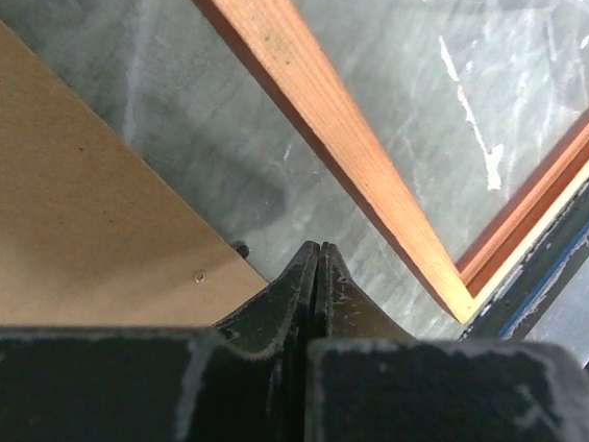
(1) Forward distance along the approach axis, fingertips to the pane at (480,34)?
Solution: Close to 8.5 cm.
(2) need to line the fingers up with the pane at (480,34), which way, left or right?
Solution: Going by the photo, right.
